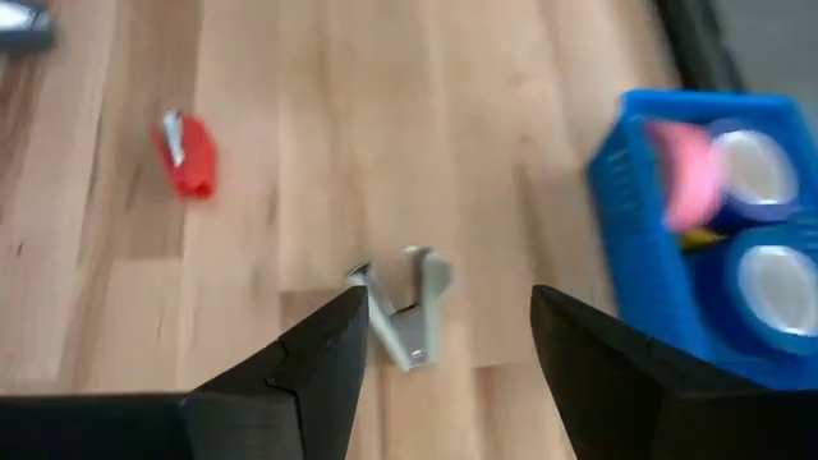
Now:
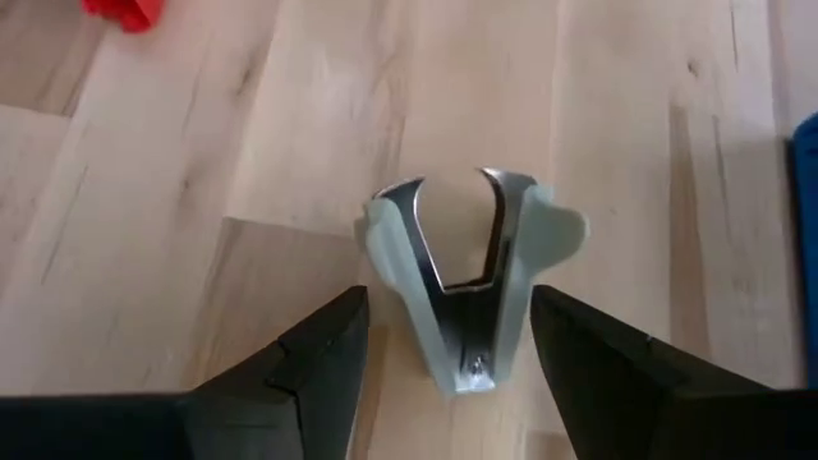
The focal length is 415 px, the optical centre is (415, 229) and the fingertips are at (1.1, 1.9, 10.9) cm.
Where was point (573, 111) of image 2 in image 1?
[457, 185]
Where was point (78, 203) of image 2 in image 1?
[200, 307]
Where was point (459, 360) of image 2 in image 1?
[408, 349]
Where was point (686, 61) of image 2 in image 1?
[518, 138]
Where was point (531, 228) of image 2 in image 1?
[434, 270]
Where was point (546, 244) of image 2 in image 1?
[438, 281]
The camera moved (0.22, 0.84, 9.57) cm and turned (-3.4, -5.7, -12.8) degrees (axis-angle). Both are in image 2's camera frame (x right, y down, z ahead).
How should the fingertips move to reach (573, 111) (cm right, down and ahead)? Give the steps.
Match in image 1: (457, 185)
Lens distortion: small
Corrected for the turn = (457, 185) rotated by (3.4, 5.7, 12.8) degrees = (511, 175)
Shift in y = 175 - 111 = 64 px
Pixels from centre = 175 - 229 = -54 px
Depth = (focal length * move down - pixels from centre * move ahead) / shift = (415 * 0.84 - (-54) * 9.57) / 64 = (348.6 - (-516.78)) / 64 = 865.38 / 64 = 13.5 cm
Right of the camera = (x - centre x) * depth / focal length = (573 - 415) * 13.5 / 415 = 5.1 cm
Down from the camera = (y - centre y) * depth / focal length = (111 - 229) * 13.5 / 415 = -3.8 cm
Offset = (right, down, depth) - fingertips = (5.1, -3.8, 13.5) - (1.1, 1.9, 10.9) = (4.0, -5.7, 2.6) cm
Between the fingers? no
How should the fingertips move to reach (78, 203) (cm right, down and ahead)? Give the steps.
Match in image 1: (200, 307)
Lens distortion: small
Corrected for the turn = (200, 307) rotated by (3.4, 5.7, 12.8) degrees = (242, 237)
Shift in x = 242 - 78 = 164 px
Pixels from centre = 242 - 415 = -173 px
Depth = (focal length * move right - pixels from centre * move ahead) / shift = (415 * 0.22 - (-173) * 9.57) / 164 = (91.3 - (-1655.61)) / 164 = 1746.91 / 164 = 10.7 cm
Right of the camera = (x - centre x) * depth / focal length = (78 - 415) * 10.7 / 415 = -8.7 cm
Down from the camera = (y - centre y) * depth / focal length = (203 - 229) * 10.7 / 415 = -0.7 cm
Offset = (right, down, depth) - fingertips = (-8.7, -0.7, 10.7) - (1.1, 1.9, 10.9) = (-9.8, -2.6, -0.2) cm
Between the fingers? no
